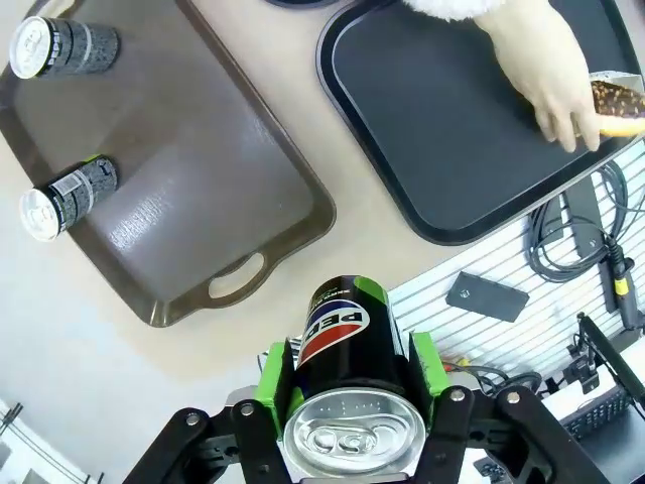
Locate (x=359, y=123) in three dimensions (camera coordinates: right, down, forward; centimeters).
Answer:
(3.5, -11.5, 32.8)

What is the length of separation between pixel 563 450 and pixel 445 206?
317 mm

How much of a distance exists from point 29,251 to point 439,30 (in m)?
0.59

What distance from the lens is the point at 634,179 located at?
47.7cm

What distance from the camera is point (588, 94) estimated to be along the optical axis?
0.22 meters

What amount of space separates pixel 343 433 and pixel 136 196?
36.0 cm

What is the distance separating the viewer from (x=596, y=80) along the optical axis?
0.859 feet

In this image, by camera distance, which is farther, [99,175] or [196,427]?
[99,175]

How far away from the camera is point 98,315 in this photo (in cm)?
45.6

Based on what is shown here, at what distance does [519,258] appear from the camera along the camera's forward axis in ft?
1.81

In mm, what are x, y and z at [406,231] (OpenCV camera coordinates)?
(89, -16, 379)

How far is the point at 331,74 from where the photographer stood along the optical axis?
1.014 feet

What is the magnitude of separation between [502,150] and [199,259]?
1.152 feet

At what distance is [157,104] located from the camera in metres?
0.32

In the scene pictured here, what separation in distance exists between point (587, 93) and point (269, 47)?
0.28 metres

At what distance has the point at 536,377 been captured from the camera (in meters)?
0.65

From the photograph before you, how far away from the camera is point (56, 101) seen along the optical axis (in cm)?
31.6

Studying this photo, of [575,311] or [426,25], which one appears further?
[575,311]

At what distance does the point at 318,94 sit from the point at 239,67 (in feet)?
0.26

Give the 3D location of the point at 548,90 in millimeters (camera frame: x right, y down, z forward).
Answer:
(179, -124, 231)

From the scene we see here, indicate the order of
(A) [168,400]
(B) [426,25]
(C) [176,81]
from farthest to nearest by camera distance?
(A) [168,400], (C) [176,81], (B) [426,25]

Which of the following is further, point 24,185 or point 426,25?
point 24,185

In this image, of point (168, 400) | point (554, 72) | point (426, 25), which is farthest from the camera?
point (168, 400)
